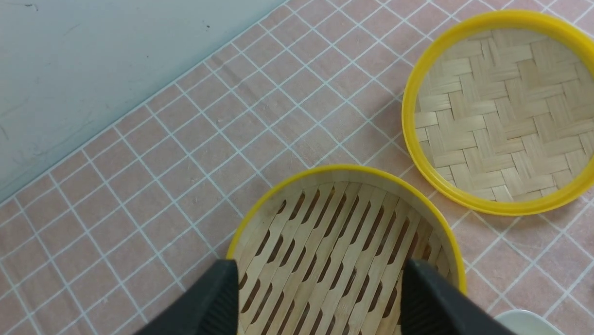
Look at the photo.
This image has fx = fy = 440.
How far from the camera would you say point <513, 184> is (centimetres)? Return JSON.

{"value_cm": 48.7}

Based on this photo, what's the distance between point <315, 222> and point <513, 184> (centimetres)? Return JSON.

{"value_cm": 22.5}

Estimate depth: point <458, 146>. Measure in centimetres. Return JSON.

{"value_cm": 50.5}

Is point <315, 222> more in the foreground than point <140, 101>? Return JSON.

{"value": true}

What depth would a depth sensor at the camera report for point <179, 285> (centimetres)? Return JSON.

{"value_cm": 48.7}

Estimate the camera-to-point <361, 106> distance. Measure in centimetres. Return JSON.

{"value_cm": 56.2}

